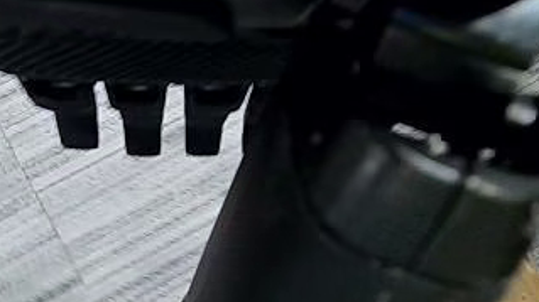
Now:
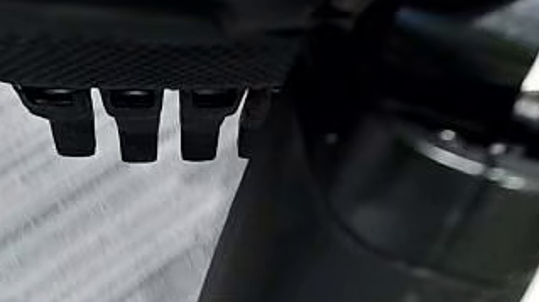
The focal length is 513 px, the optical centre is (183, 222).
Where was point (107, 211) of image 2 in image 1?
hidden
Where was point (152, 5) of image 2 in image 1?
on the gripper
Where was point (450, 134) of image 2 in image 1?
on the gripper
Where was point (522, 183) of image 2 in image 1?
on the gripper
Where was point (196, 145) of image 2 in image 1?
on the gripper
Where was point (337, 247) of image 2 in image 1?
on the gripper
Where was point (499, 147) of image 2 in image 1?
on the gripper
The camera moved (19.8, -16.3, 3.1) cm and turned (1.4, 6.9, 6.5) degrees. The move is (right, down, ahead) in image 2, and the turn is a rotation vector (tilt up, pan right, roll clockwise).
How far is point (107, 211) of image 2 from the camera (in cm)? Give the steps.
Same point in image 1: hidden, so can't triangulate
Depth ~ 64.3 cm
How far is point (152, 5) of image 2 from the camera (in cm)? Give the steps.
Same point in image 1: it moves with the camera, so can't triangulate
Depth ~ 5.5 cm
